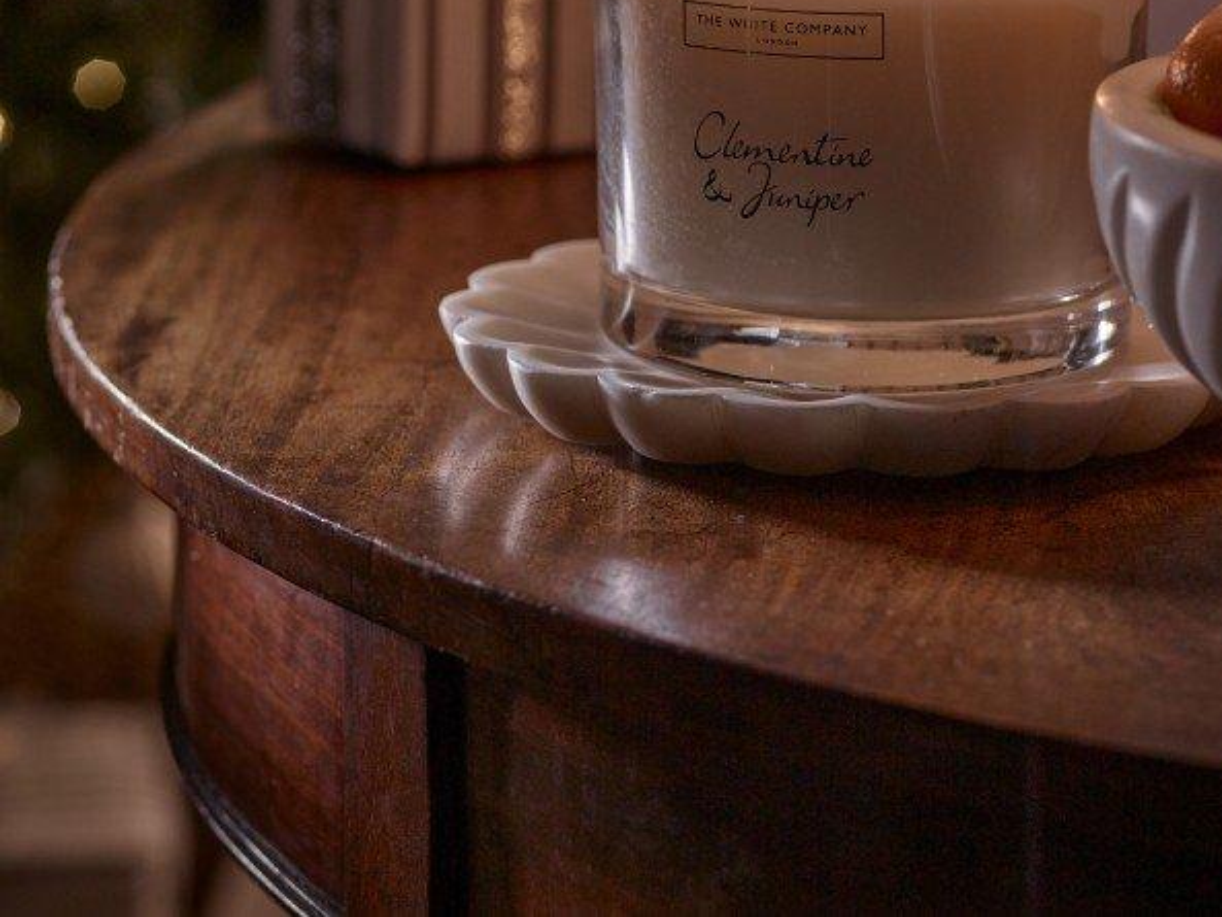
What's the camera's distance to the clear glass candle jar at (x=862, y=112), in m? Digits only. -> 0.783
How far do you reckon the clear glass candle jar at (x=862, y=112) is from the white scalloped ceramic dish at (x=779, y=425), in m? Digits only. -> 0.073
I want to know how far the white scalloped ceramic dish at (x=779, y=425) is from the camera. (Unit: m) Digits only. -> 0.771
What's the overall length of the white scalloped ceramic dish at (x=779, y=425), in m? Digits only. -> 0.173
